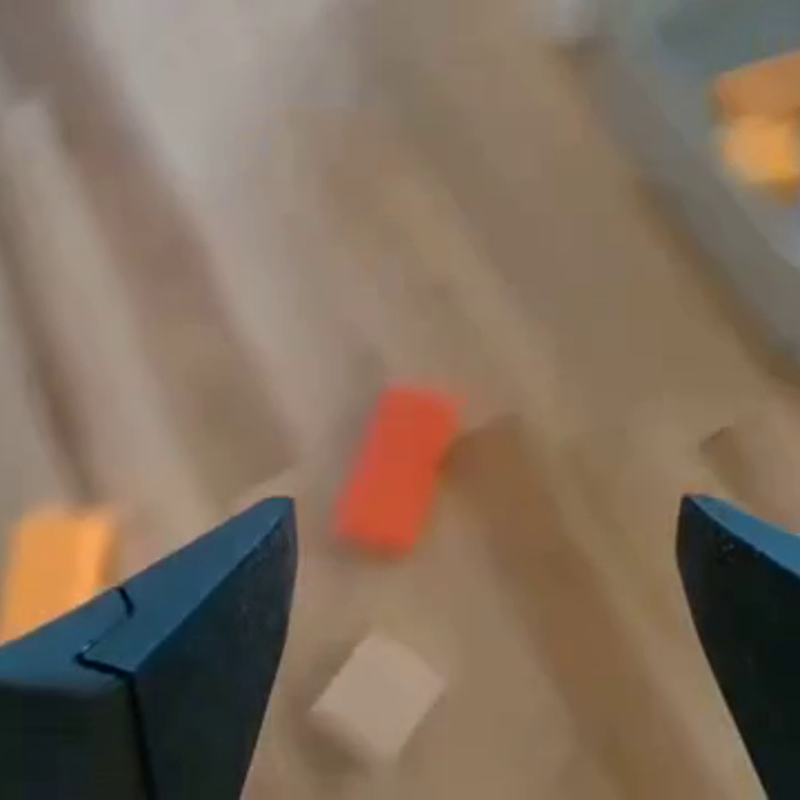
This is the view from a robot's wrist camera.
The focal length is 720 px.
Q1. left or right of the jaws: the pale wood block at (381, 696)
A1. Left.

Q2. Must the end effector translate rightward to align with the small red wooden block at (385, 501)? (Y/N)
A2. N.

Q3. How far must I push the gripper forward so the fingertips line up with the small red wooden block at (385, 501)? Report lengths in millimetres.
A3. 134 mm.

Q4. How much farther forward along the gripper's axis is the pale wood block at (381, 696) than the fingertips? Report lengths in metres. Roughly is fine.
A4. 0.10 m.

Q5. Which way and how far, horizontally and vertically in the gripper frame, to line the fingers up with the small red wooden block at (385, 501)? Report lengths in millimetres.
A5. 25 mm left / 68 mm down.

